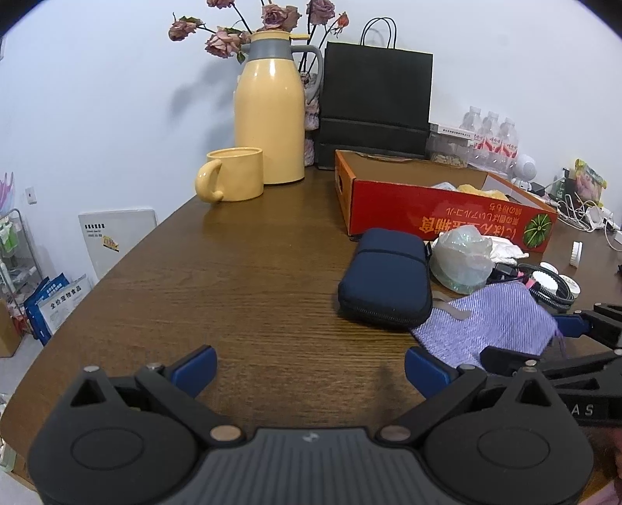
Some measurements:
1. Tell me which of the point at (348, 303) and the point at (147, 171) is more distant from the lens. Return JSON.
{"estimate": "point at (147, 171)"}
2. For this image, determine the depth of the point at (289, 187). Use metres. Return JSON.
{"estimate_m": 0.518}
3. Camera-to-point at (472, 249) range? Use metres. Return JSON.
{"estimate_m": 0.226}
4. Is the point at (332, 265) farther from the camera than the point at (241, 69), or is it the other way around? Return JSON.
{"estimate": "point at (241, 69)"}
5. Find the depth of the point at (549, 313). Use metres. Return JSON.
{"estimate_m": 0.223}
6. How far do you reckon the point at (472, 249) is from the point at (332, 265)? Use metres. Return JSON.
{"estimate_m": 0.138}
